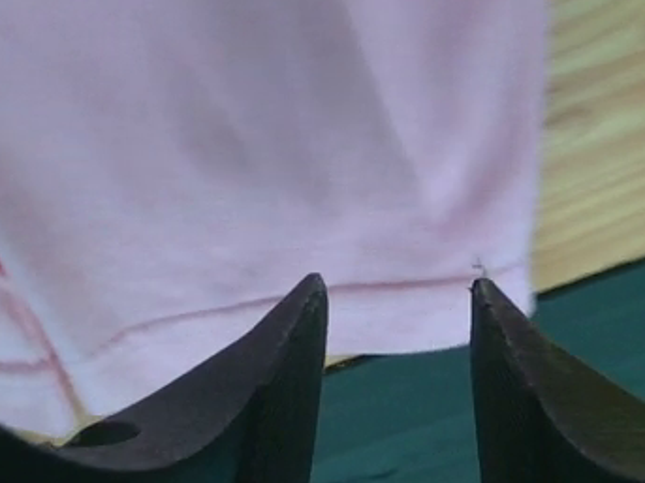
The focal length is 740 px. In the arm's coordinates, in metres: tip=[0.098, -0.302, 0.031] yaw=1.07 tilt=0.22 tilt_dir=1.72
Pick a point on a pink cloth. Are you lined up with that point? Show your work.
Pink cloth: pixel (166, 21)
Where the gripper would land: (376, 202)
Gap right in the picture ≈ -0.037 m
Gap up in the picture ≈ 0.051 m
Picture right, in the arm's axes = (cos(yaw), sin(yaw)) = (cos(1.07), sin(1.07)) = (0.480, 0.877)
Picture up, in the arm's axes = (-sin(yaw), cos(yaw)) = (-0.877, 0.480)
Move = gap right · picture right + gap up · picture up = -0.037 · (0.480, 0.877) + 0.051 · (-0.877, 0.480) = (-0.062, -0.008) m
Target = tip + move = (0.098, -0.302) + (-0.062, -0.008) = (0.036, -0.310) m
Length of the move = √((-0.062)² + (-0.008)²) = 0.063 m
Lined up (within 0.02 m)? 0.063 ≥ 0.02, so no
